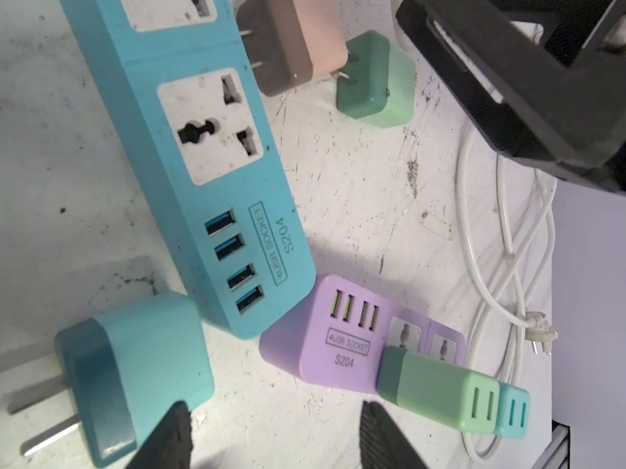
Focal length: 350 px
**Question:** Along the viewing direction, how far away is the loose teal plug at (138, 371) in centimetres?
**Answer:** around 11.2 cm

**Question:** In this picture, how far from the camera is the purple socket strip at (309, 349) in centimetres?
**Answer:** around 16.1 cm

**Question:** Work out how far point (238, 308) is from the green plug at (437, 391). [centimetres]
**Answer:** around 10.3 cm

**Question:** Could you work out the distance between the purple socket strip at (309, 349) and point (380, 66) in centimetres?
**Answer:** around 14.8 cm

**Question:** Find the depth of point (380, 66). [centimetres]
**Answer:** around 19.8 cm

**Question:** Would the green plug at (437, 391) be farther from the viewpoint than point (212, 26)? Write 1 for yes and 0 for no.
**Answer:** 1

